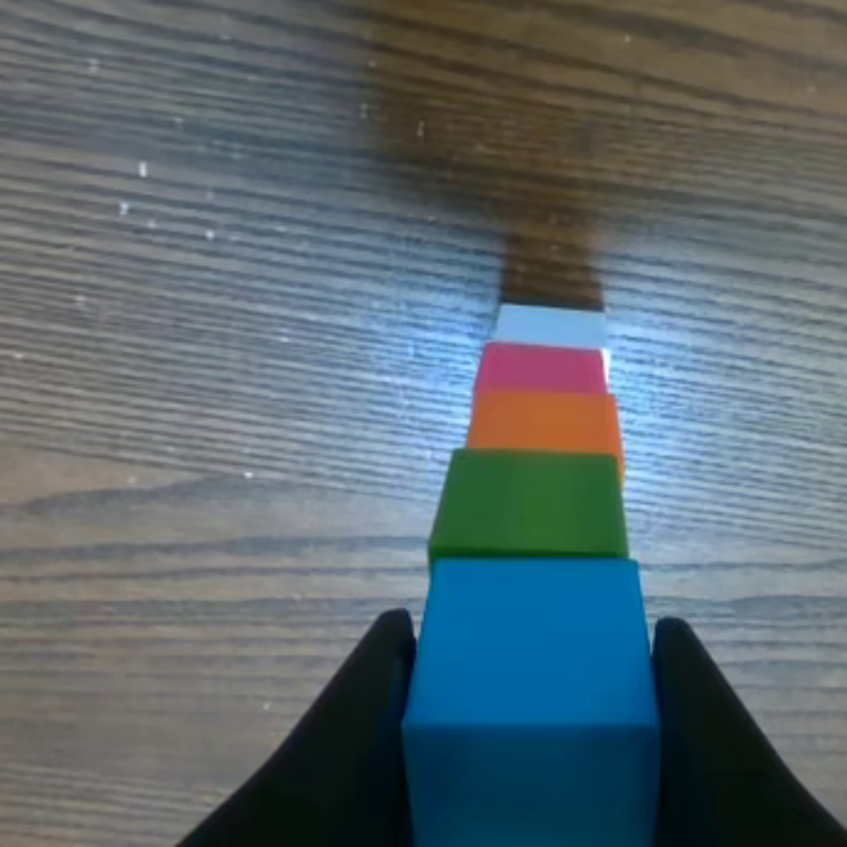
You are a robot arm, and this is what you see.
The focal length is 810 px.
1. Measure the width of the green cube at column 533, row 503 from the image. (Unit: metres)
0.024 m
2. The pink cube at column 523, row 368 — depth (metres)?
0.161 m
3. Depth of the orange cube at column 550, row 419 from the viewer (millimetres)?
137 mm
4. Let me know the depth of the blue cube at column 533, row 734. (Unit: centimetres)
7.6 cm
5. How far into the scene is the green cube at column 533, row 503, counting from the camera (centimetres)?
10.6 cm
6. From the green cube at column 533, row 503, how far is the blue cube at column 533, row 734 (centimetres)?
3.5 cm
